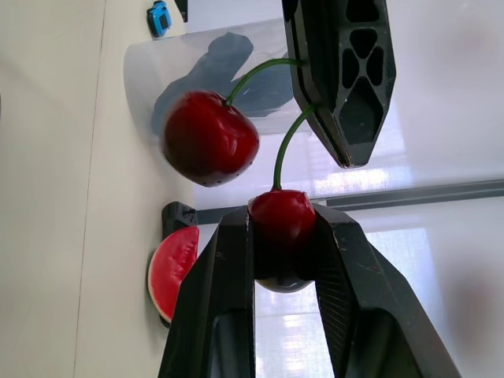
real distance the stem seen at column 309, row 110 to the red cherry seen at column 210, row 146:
0.034 m
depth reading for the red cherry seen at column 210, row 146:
0.094 m
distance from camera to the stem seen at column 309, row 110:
0.099 m
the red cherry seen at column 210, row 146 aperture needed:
0.031 m
